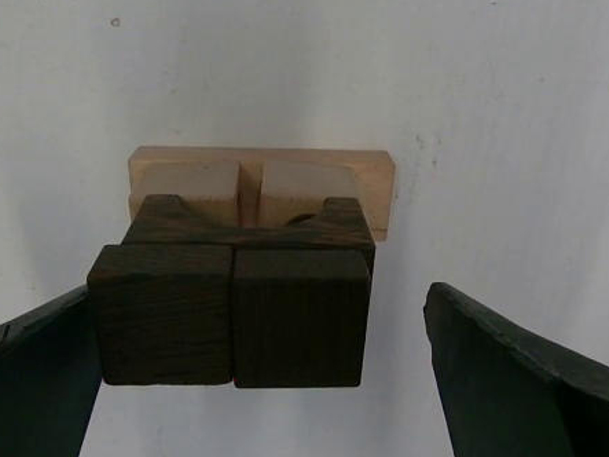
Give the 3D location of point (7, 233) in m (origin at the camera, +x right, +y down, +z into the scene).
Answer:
(-0.113, 0.002, 0.202)

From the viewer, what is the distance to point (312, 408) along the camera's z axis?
24.7cm

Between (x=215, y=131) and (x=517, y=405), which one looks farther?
(x=215, y=131)

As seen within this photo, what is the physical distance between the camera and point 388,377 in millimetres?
242

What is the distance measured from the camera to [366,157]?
0.188 m

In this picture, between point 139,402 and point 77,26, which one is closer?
point 77,26

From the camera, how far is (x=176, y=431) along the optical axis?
251mm

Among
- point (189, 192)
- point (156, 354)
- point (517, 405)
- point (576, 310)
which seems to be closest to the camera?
point (517, 405)

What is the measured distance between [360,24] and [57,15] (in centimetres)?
9.7

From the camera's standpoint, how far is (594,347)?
239 millimetres

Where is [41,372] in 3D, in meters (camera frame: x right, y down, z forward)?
(-0.052, 0.028, 0.105)

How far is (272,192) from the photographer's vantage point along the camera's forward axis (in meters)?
0.154

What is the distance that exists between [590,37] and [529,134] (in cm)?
3.6

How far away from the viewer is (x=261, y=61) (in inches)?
7.00

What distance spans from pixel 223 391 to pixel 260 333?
13.6 cm

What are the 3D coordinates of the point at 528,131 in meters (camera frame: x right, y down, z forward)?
(0.079, -0.034, 0.193)

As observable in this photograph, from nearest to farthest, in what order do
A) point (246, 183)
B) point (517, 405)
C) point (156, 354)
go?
point (517, 405)
point (156, 354)
point (246, 183)

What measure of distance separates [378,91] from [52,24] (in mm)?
108

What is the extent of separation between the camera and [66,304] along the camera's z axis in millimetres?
119

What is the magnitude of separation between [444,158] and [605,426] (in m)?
0.141

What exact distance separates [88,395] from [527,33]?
170mm

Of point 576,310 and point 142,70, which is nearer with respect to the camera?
point 142,70

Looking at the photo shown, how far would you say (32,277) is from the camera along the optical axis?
0.691ft
